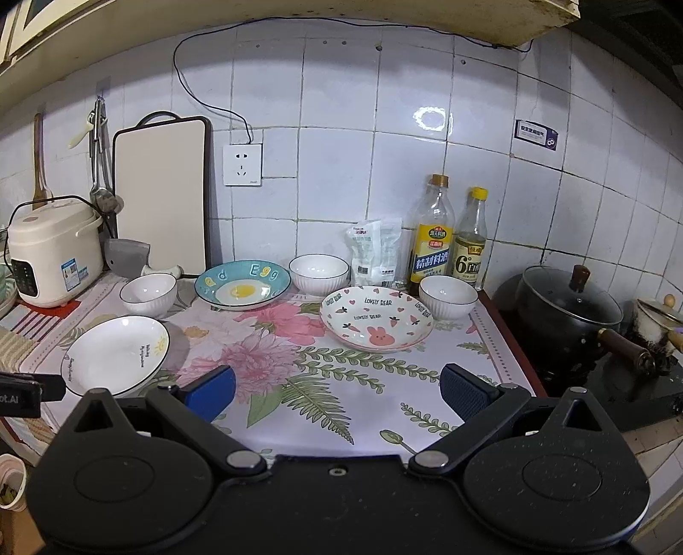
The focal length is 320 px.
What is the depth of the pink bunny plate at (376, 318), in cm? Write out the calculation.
Real size ≈ 19.9 cm
Opposite edges: (320, 313), (433, 326)
Apparent size = √((433 − 320)² + (326 − 313)²) = 114 px
Distance from the camera = focal length × real size / apparent size = 320 × 19.9 / 114 = 55.9 cm
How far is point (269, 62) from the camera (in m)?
0.513
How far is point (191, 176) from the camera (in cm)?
60.9
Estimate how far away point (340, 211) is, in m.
0.671
